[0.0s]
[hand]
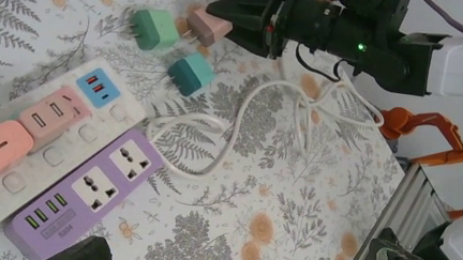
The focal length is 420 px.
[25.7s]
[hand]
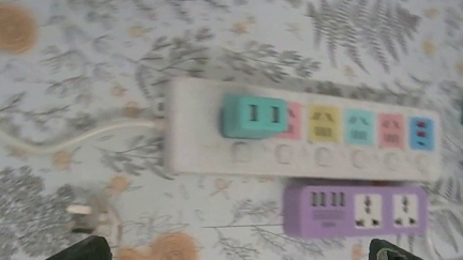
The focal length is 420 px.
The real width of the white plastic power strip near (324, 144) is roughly 7.7 cm.
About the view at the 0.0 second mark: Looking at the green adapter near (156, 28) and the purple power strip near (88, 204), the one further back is the green adapter.
